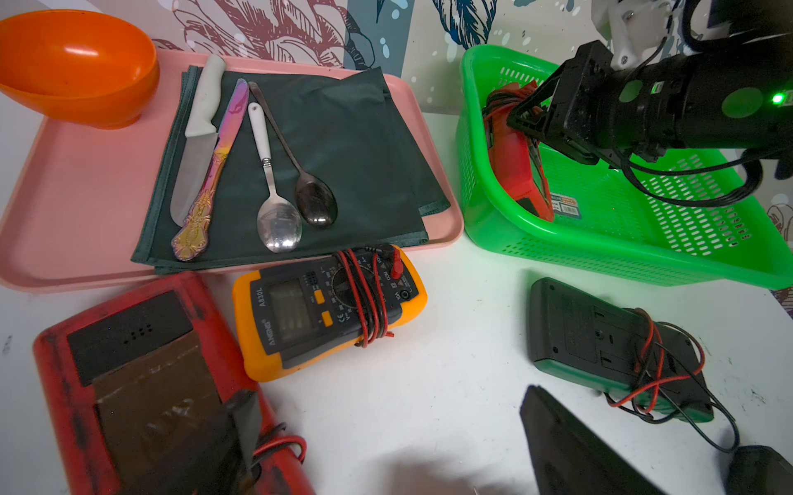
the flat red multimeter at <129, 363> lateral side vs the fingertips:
left
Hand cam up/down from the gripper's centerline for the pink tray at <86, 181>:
up
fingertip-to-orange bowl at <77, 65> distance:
39.0 cm
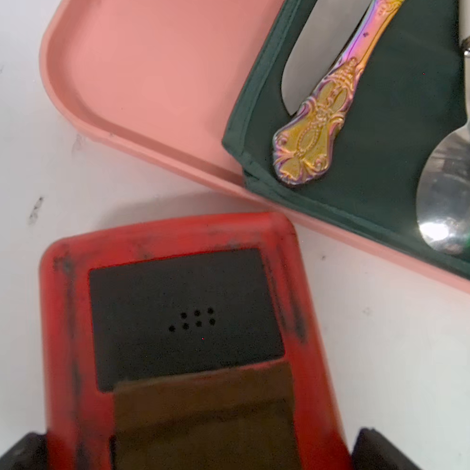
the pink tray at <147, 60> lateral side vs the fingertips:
left
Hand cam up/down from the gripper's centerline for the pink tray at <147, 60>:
up
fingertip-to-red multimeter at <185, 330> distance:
3.4 cm
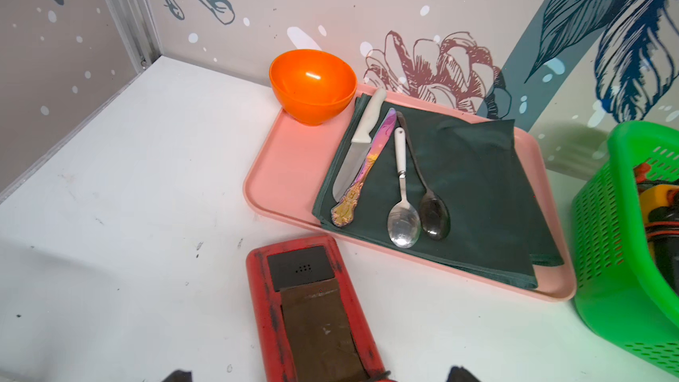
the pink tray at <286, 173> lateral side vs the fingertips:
left
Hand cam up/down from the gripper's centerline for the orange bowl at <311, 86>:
up
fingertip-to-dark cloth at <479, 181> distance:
34.4 cm
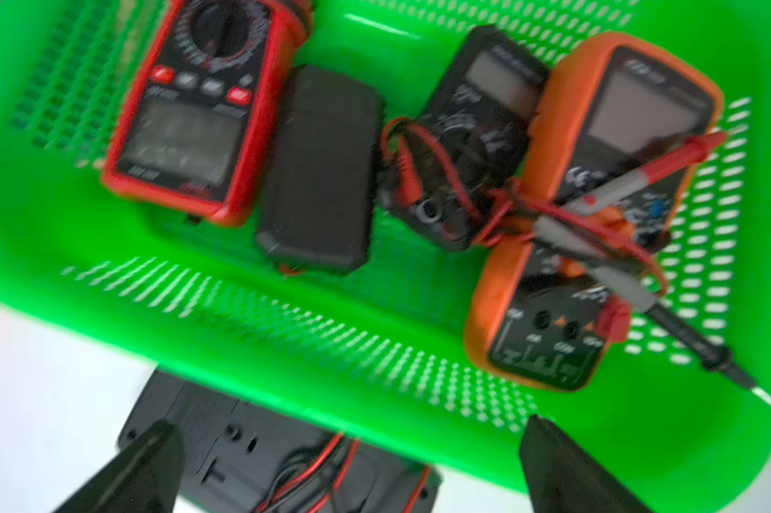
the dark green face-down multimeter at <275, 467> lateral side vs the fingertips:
left
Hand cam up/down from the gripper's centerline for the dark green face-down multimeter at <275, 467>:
down
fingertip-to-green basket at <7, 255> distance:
16.5 cm
